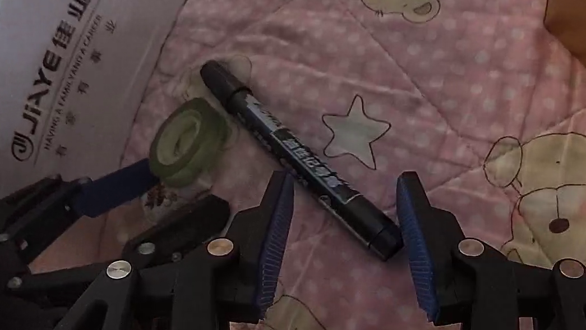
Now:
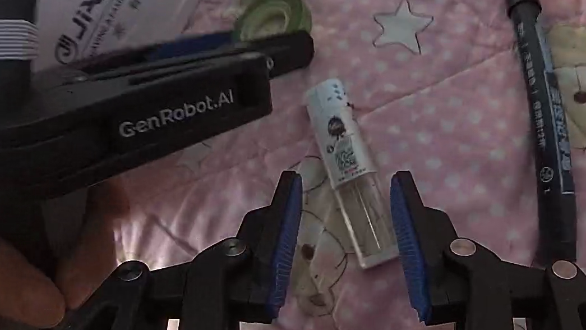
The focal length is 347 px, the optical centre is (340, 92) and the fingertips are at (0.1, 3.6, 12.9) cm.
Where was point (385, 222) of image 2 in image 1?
out of view
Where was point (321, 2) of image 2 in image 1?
[268, 92]
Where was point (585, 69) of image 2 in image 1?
[568, 190]
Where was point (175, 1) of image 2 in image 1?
[123, 83]
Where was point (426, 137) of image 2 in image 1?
[379, 267]
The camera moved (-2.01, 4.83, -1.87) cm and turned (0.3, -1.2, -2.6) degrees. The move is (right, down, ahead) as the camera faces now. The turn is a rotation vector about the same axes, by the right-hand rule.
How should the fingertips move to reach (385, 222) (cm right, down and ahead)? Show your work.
Same point in image 1: out of view, so can't triangulate
Depth ≈ 12.6 cm
Right of the camera ≈ 1.7 cm
Down from the camera ≈ 5.0 cm
Offset = (right, down, depth) − fingertips = (1.7, 5.0, 12.6) − (0.1, 3.6, 12.9) = (1.6, 1.4, -0.3) cm
Between the fingers? maybe
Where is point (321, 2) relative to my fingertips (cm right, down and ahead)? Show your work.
Same point in image 1: (268, 92)
Lens distortion: small
Without the rotation = (268, 92) rotated by (-0.3, 1.2, 2.6) degrees = (276, 91)
Disparity in y = 91 − 2 = 89 px
Pixels from centre = 91 − 92 = -1 px
Depth = (focal length × move down − pixels from centre × move ahead) / disparity = (347 × 4.83 − (-1) × (-1.87)) / 89 = (1676.01 − 1.87) / 89 = 1674.14 / 89 = 18.8 cm
Right of the camera = (x − centre x) × depth / focal length = (321 − 340) × 18.8 / 347 = -1.0 cm
Down from the camera = (y − centre y) × depth / focal length = (2 − 92) × 18.8 / 347 = -4.9 cm
Offset = (right, down, depth) − fingertips = (-1.0, -4.9, 18.8) − (0.1, 3.6, 12.9) = (-1.1, -8.5, 5.9) cm
Between the fingers? no
